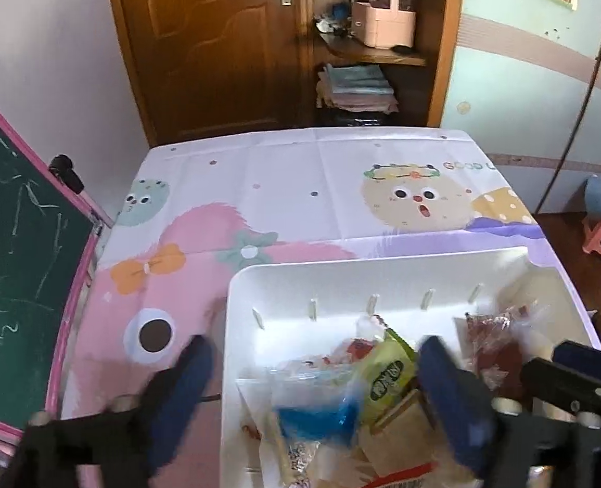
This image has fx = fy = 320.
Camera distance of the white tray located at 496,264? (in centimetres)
Looks like 27.3 centimetres.
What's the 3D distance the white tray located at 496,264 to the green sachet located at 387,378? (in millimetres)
They're about 163 millimetres apart.
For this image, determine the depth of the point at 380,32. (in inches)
Depth: 34.0 inches.
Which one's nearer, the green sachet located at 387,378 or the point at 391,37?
the green sachet located at 387,378
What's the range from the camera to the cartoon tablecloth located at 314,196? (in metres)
0.450 metres or so.
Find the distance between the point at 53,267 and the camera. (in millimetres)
479 millimetres.
